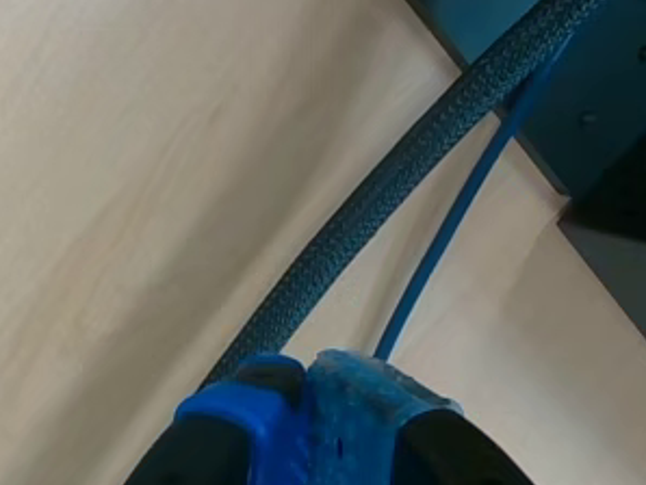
Please report the distance between the lens and the spot at pixel (540, 174). (in mm)
Looks like 314 millimetres.

Please report the distance between the lens and the spot at pixel (111, 135). (in mm)
Looks like 258 millimetres.

Please report the distance between the lens and the spot at pixel (66, 237). (in mm)
Looks like 257 millimetres.

Please report the distance between the lens and the spot at pixel (471, 390). (in mm)
Looks like 320 millimetres.

Please report the distance between the lens and the spot at pixel (165, 297). (in mm)
Looks like 272 millimetres.

Please report the distance between the lens and the spot at pixel (402, 55). (in mm)
Looks like 289 millimetres.

How far off is the spot at pixel (165, 297) from the spot at pixel (128, 414) (mm)?
It comes to 41 millimetres.

Give me the depth of the spot at pixel (128, 414). (in mm)
It's roughly 273 millimetres from the lens.

